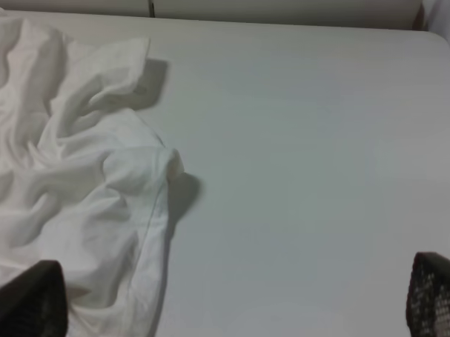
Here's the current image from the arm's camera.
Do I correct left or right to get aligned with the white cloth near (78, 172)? left
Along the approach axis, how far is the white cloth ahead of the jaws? 29.6 cm
